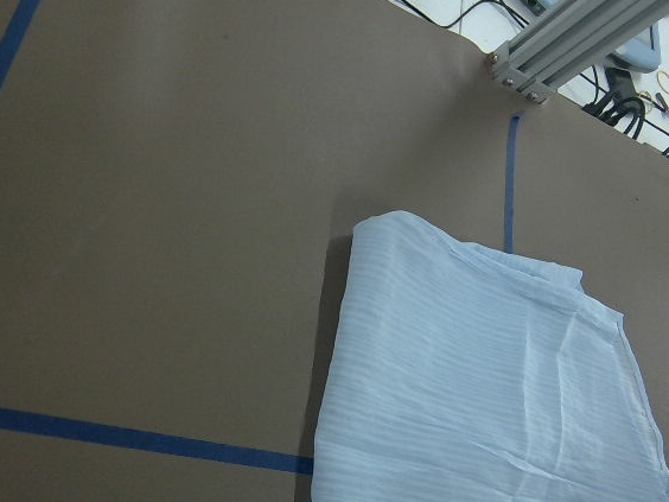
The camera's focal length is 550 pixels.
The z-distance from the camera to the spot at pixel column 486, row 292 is forty-six centimetres.
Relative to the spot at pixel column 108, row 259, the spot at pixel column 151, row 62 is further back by five centimetres.
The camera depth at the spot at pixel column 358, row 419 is thirty-seven centimetres.
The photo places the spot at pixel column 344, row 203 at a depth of forty-two centimetres.
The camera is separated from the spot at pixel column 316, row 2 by forty-six centimetres.
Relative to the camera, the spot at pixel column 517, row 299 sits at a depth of forty-seven centimetres.
